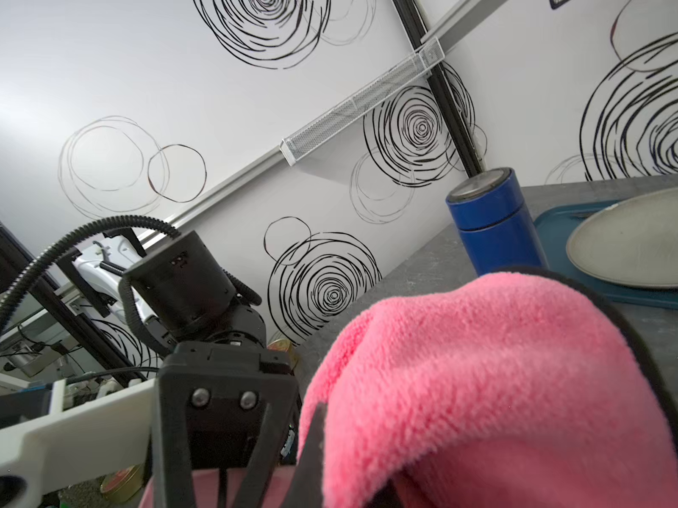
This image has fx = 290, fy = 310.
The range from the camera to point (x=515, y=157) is 743 mm.
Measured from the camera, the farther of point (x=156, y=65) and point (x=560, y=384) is point (x=156, y=65).
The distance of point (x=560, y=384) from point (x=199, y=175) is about 720 mm.
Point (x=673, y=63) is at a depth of 432 mm.
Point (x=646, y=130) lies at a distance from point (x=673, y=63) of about 99 mm.
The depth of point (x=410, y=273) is 685 mm.
